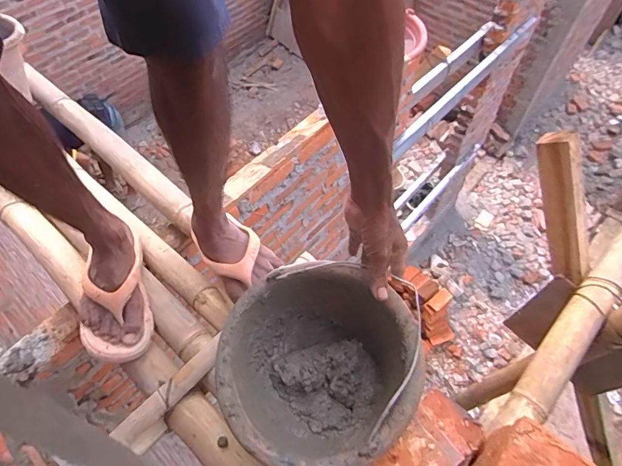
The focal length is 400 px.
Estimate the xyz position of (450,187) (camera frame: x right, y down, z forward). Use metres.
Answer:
(0.916, -0.300, 2.648)

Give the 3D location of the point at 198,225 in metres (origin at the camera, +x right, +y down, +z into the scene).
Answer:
(-0.185, -0.013, 0.662)

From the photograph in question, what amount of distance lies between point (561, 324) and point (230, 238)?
1.920 ft

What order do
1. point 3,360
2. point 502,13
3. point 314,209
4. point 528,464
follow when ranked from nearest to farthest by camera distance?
point 528,464 → point 3,360 → point 314,209 → point 502,13

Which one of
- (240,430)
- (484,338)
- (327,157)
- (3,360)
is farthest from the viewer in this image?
(484,338)

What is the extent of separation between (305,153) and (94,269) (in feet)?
1.850

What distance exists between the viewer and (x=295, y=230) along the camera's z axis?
48.38 inches

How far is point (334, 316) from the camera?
60.3 cm

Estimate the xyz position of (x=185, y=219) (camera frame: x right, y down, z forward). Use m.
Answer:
(-0.251, -0.026, 0.808)

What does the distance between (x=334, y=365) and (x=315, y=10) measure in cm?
45.0

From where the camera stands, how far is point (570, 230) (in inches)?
28.82

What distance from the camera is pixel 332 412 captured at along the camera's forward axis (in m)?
0.553

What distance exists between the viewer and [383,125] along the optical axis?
14.29 inches

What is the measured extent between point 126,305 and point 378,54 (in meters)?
0.554

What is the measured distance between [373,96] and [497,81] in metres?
1.947

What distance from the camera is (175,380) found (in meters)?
0.624

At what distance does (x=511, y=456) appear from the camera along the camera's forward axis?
40.0 cm

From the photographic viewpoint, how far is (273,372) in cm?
56.9

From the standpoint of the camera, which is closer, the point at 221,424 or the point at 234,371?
the point at 234,371

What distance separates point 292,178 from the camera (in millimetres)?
1050

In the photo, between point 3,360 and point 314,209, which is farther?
point 314,209

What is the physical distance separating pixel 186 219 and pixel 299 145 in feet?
1.128

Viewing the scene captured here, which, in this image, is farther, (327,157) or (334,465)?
(327,157)
